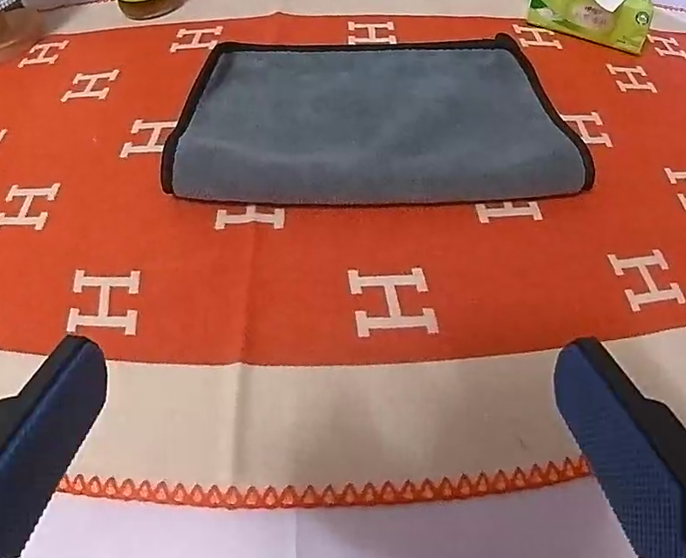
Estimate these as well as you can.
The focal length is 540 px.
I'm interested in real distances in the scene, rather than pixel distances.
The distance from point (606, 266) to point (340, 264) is 176 mm.
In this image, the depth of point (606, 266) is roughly 328 mm.
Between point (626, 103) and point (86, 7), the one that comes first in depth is point (626, 103).
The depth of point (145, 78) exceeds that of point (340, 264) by 110 mm.
